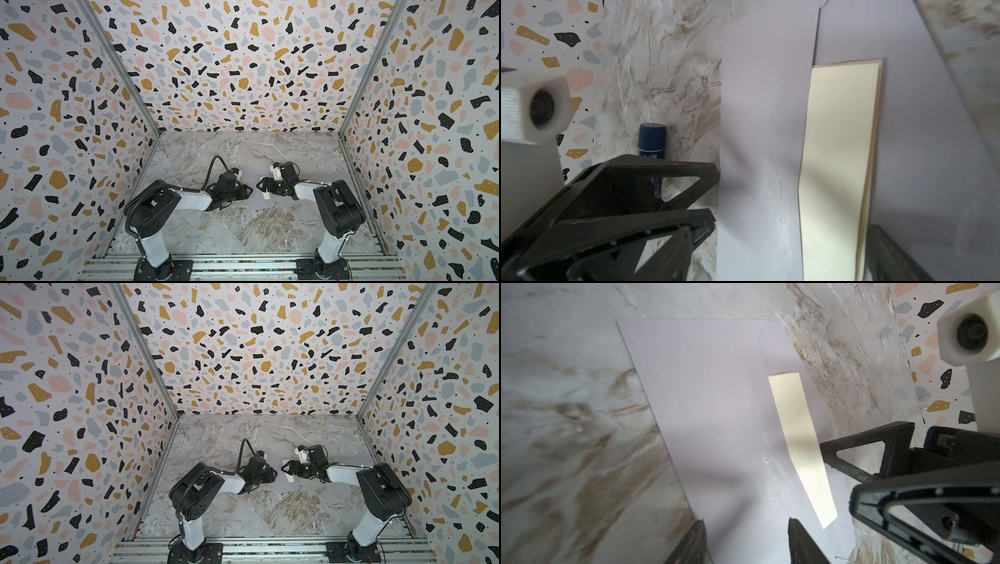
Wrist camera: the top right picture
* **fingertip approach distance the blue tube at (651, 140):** 13.7 cm
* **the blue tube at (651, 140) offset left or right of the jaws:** left 13.8 cm
